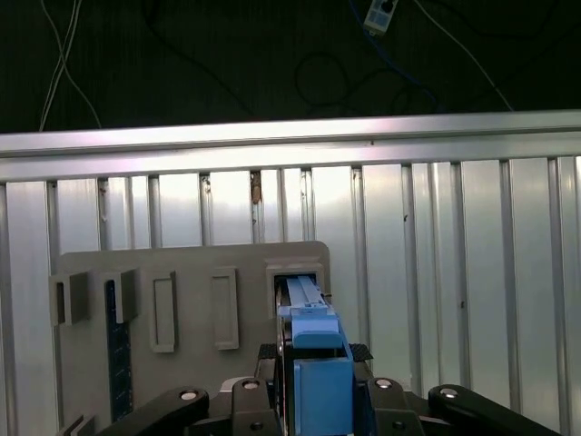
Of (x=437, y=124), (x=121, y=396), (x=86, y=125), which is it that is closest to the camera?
(x=121, y=396)

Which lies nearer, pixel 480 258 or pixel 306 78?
pixel 480 258

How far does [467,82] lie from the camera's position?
112.4 cm

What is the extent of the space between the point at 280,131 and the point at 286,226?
2.94 inches

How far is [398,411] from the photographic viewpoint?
0.304ft

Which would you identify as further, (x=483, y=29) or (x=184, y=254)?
(x=483, y=29)

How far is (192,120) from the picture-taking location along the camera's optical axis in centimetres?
111.6

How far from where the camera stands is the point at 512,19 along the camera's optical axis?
44.46 inches

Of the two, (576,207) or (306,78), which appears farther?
(306,78)

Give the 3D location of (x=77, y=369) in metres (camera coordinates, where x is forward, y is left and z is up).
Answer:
(0.273, 0.161, -0.113)

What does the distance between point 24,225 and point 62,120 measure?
1.015m

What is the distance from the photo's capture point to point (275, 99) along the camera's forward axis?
111.7cm

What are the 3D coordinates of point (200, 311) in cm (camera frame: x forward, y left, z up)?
(27.2, 6.7, -6.7)

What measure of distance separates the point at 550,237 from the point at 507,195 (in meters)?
0.048

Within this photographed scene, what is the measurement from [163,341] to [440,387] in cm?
21.0

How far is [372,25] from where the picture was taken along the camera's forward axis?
1.102m

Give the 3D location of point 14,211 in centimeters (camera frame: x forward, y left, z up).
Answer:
(27.9, 21.4, 0.8)

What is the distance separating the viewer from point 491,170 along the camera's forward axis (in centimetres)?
28.6

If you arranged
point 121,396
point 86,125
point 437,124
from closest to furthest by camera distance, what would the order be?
point 121,396
point 437,124
point 86,125

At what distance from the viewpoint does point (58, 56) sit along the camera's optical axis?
1107 millimetres

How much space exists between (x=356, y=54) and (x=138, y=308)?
42.43 inches

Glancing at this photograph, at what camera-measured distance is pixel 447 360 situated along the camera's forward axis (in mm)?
285
